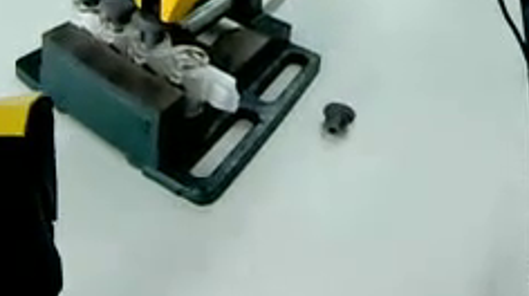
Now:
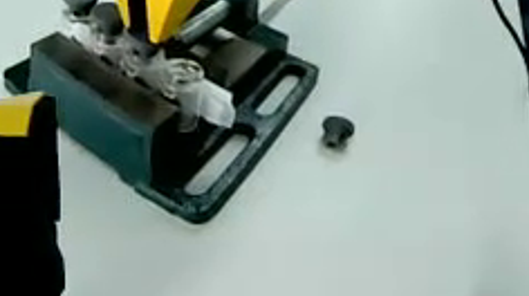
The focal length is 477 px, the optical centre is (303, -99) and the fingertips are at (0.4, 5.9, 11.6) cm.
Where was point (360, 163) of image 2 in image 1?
[361, 148]
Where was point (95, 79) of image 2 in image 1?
[104, 66]
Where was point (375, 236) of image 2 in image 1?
[375, 219]
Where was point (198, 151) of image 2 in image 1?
[203, 135]
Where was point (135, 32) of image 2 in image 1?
[147, 14]
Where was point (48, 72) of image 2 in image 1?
[59, 60]
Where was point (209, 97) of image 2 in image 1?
[214, 83]
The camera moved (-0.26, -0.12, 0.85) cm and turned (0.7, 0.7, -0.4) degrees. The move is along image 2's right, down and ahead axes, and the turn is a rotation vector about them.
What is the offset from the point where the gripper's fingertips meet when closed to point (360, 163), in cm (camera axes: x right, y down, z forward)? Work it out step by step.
Same point in image 1: (361, 148)
Lens distortion: too large to triangulate
Depth ≈ 23.4 cm
Right of the camera ≈ 3.2 cm
Down from the camera ≈ 14.5 cm
Offset = (right, down, depth) − fingertips = (3.2, 14.5, 23.4) − (0.4, 5.9, 11.6) = (2.8, 8.6, 11.8) cm
Between the fingers? no
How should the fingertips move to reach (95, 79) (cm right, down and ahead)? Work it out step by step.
Same point in image 1: (104, 66)
Lens distortion: too large to triangulate
Depth ≈ 18.8 cm
Right of the camera ≈ -9.3 cm
Down from the camera ≈ 8.0 cm
Offset = (right, down, depth) − fingertips = (-9.3, 8.0, 18.8) − (0.4, 5.9, 11.6) = (-9.7, 2.1, 7.2) cm
Between the fingers? no
